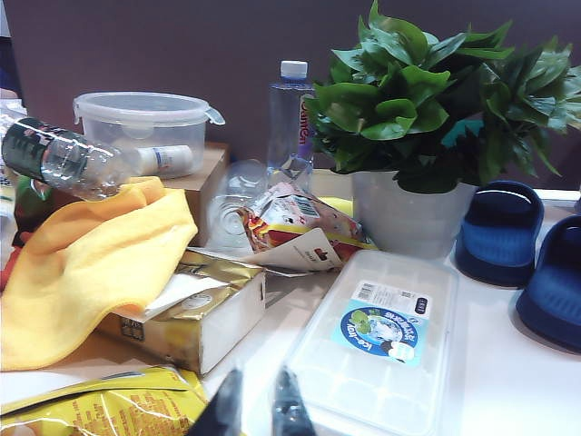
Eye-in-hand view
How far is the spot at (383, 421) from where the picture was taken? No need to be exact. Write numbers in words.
twenty-six centimetres
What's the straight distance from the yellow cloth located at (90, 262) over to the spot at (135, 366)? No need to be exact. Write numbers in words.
eleven centimetres
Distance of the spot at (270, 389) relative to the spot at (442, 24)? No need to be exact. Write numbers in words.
fifty-six centimetres
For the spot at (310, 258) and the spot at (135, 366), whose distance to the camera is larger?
the spot at (310, 258)
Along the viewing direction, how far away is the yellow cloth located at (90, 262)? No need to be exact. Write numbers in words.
thirty-eight centimetres
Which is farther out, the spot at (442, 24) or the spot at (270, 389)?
the spot at (442, 24)
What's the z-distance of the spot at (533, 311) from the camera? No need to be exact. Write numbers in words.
forty centimetres
